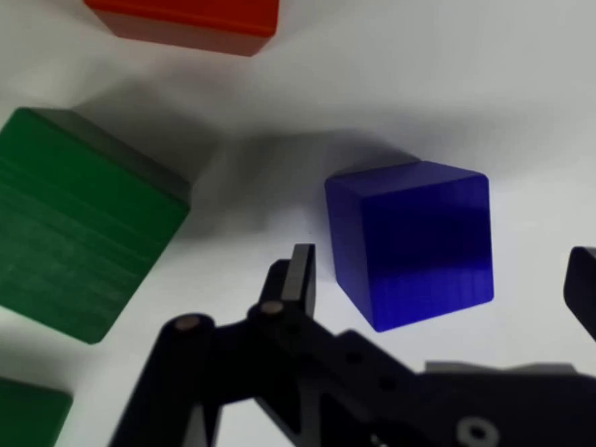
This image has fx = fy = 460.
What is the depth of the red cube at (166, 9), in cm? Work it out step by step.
Real size ≈ 4.9 cm
Edge pixels: (90, 9), (278, 9)
Size in pixels = 278 - 90 = 188 px
Depth = focal length * real size / size in pixels = 460 * 4.9 / 188 = 12.0 cm
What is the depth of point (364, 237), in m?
0.153
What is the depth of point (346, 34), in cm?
18.8
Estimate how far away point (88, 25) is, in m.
0.160
